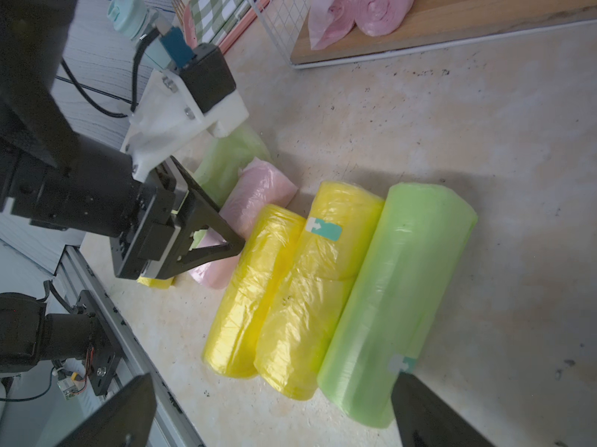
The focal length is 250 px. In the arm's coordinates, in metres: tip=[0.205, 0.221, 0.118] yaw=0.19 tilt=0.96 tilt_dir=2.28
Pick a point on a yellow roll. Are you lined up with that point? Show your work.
Yellow roll: at (314, 289)
Spot straight below the gripper: (339, 363)
Offset right in the image ≈ -0.014 m
Offset up in the image ≈ 0.040 m
Image right, in the arm's axes = (cos(yaw), sin(yaw)) = (cos(0.19), sin(0.19)) = (0.982, 0.189)
Image up, in the arm's axes = (-sin(yaw), cos(yaw)) = (-0.189, 0.982)
Move = offset right × image right + offset up × image up = -0.014 × (0.982, 0.189) + 0.040 × (-0.189, 0.982) = (-0.021, 0.037) m
Target = tip + move = (0.205, 0.221) + (-0.021, 0.037) = (0.184, 0.258) m
Length of the move = √((-0.021)² + 0.037²) = 0.043 m
Lined up (within 0.02 m)? 0.043 ≥ 0.02, so no
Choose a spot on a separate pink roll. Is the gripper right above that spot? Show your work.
Separate pink roll: at (378, 14)
Spot straight below the gripper: (339, 363)
Offset right in the image ≈ 0.048 m
Offset up in the image ≈ 0.240 m
Image right, in the arm's axes = (cos(yaw), sin(yaw)) = (cos(0.19), sin(0.19)) = (0.982, 0.189)
Image up, in the arm's axes = (-sin(yaw), cos(yaw)) = (-0.189, 0.982)
Move = offset right × image right + offset up × image up = 0.048 × (0.982, 0.189) + 0.240 × (-0.189, 0.982) = (0.002, 0.245) m
Target = tip + move = (0.205, 0.221) + (0.002, 0.245) = (0.207, 0.466) m
Length of the move = √(0.002² + 0.245²) = 0.245 m
Lined up (within 0.02 m)? 0.245 ≥ 0.02, so no
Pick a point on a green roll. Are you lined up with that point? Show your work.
Green roll: at (428, 221)
Spot straight below the gripper: (339, 363)
Offset right in the image ≈ 0.056 m
Offset up in the image ≈ 0.068 m
Image right, in the arm's axes = (cos(yaw), sin(yaw)) = (cos(0.19), sin(0.19)) = (0.982, 0.189)
Image up, in the arm's axes = (-sin(yaw), cos(yaw)) = (-0.189, 0.982)
Move = offset right × image right + offset up × image up = 0.056 × (0.982, 0.189) + 0.068 × (-0.189, 0.982) = (0.042, 0.077) m
Target = tip + move = (0.205, 0.221) + (0.042, 0.077) = (0.247, 0.298) m
Length of the move = √(0.042² + 0.077²) = 0.088 m
Lined up (within 0.02 m)? 0.088 ≥ 0.02, so no
